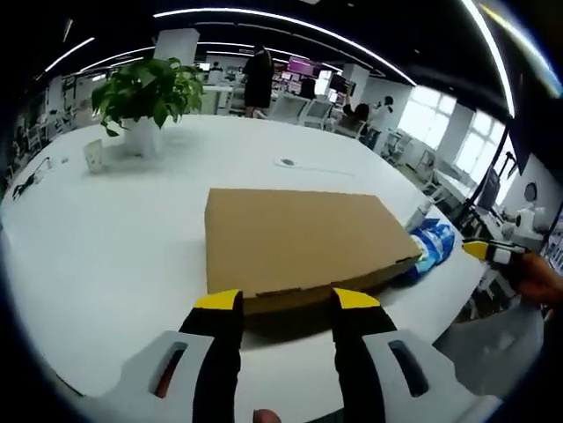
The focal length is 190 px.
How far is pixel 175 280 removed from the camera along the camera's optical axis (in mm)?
206

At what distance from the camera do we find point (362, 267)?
0.184 m

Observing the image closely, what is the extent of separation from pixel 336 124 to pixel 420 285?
2953mm

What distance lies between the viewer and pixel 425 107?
363.1cm

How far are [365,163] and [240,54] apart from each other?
21.296ft

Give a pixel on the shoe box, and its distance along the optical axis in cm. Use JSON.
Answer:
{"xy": [303, 238], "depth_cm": 19.4}

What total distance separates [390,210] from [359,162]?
352mm

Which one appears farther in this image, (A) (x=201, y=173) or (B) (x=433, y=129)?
(B) (x=433, y=129)

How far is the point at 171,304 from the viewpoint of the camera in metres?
0.178

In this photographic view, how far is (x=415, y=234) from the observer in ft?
1.240

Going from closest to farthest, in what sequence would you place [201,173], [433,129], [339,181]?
[201,173], [339,181], [433,129]

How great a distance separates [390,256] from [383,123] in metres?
4.215

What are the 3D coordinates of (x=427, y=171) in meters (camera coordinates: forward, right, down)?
(3.677, 3.544, -0.973)

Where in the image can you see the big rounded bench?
(114, 247)

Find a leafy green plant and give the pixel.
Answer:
(145, 92)

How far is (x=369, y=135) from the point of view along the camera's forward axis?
343.2 cm

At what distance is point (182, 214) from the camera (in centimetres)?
30.1

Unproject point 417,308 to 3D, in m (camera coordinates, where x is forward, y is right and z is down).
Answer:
(0.245, 0.238, 0.183)

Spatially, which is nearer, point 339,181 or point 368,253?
point 368,253

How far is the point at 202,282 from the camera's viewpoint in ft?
0.714
